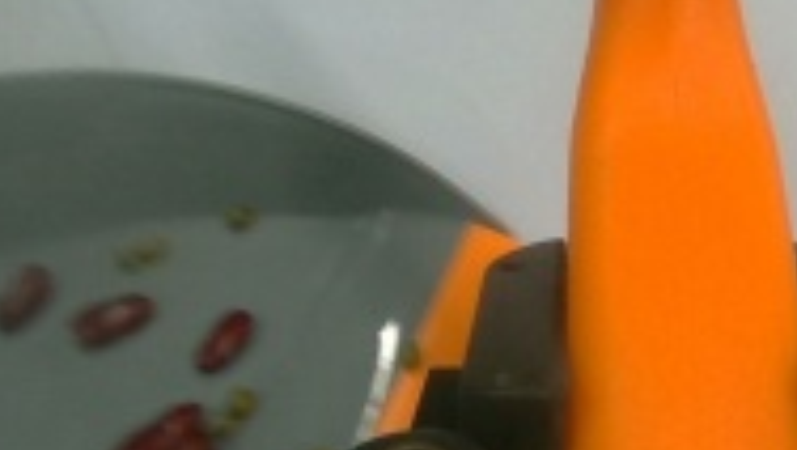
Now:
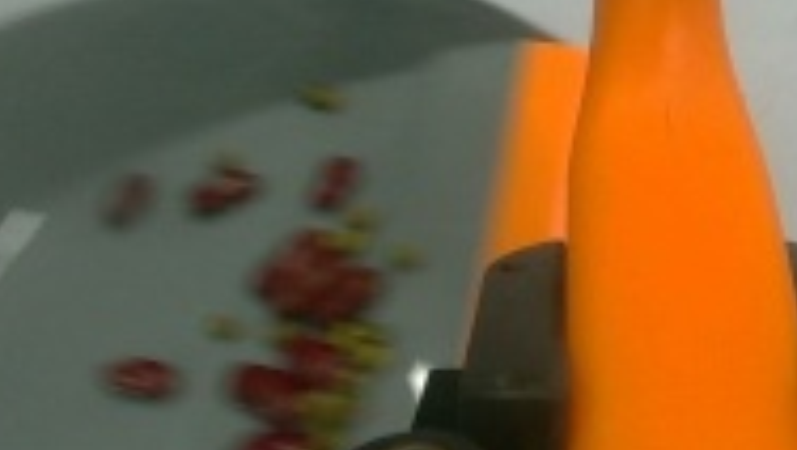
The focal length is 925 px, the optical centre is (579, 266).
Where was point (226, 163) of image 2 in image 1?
[129, 276]
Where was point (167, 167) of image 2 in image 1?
[69, 262]
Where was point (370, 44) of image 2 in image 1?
[311, 178]
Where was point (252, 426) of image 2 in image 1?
out of view
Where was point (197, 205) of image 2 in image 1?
[84, 321]
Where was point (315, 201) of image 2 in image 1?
[202, 353]
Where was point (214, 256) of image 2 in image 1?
[82, 391]
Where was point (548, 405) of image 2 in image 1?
on the gripper
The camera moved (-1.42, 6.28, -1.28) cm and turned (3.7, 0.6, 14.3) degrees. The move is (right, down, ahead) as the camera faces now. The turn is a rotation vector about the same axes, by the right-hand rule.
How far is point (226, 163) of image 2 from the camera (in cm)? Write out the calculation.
Match in image 1: (129, 276)
Lens distortion: small
Corrected for the turn = (129, 276) rotated by (-3.7, -0.6, -14.3) degrees = (138, 449)
Parallax in y = 449 - 163 = 286 px
Pixels from centre = 449 - 266 = 183 px
Depth = (focal length · move down - pixels from centre · move ahead) / parallax = (925 · 6.28 - 183 · (-1.28)) / 286 = (5809 - (-234.24)) / 286 = 6043.24 / 286 = 21.1 cm
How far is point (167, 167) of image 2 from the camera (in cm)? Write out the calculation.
Match in image 1: (69, 262)
Lens distortion: small
Corrected for the turn = (69, 262) rotated by (-3.7, -0.6, -14.3) degrees = (76, 450)
Parallax in y = 450 - 167 = 283 px
Pixels from centre = 450 - 266 = 184 px
Depth = (focal length · move down - pixels from centre · move ahead) / parallax = (925 · 6.28 - 184 · (-1.28)) / 283 = (5809 - (-235.52)) / 283 = 6044.52 / 283 = 21.4 cm
